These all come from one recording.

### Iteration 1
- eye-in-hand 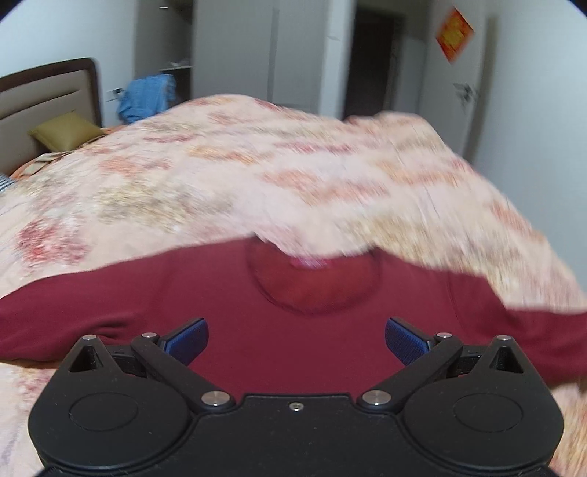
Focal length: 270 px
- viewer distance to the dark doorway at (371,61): 125.6 in
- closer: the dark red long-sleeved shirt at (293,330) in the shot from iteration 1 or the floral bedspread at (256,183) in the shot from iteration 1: the dark red long-sleeved shirt

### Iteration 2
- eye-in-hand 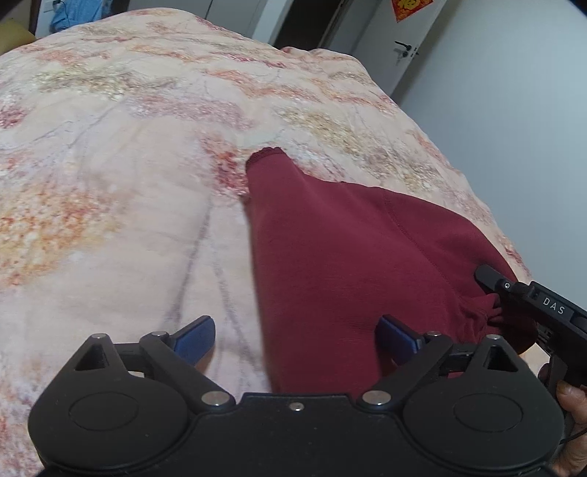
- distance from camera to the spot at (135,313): 5.5 in
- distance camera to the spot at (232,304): 7.1 in
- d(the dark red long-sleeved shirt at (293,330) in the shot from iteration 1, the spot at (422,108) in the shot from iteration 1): 107.3 in

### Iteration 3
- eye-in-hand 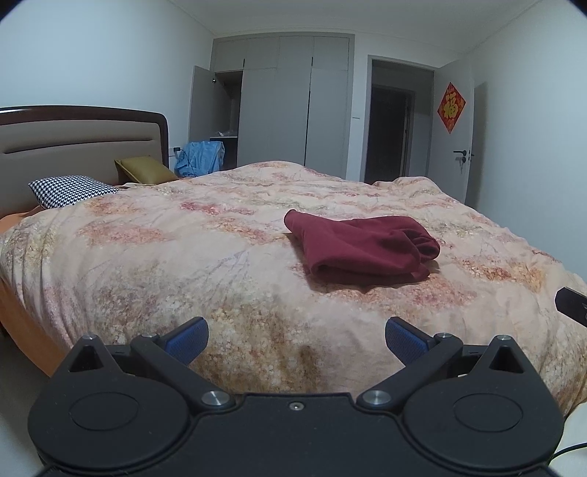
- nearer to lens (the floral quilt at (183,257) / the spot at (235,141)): the floral quilt at (183,257)
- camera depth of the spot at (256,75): 108.5 in
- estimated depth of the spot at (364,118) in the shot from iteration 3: 109.9 in
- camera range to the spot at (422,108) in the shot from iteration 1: 86.5 in
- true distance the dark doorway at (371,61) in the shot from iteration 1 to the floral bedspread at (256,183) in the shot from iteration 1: 154.8 in
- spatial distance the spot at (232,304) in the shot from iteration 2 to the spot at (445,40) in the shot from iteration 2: 104.0 in
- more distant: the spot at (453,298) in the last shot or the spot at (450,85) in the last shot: the spot at (450,85) in the last shot
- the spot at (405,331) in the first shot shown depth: 4.7 in
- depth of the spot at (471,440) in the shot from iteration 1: 1.6 in
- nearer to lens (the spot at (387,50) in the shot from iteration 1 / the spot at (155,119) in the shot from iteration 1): the spot at (155,119) in the shot from iteration 1
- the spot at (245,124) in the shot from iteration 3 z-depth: 116.9 in
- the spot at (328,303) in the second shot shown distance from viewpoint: 5.7 in
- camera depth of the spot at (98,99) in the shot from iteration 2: 10.3 in
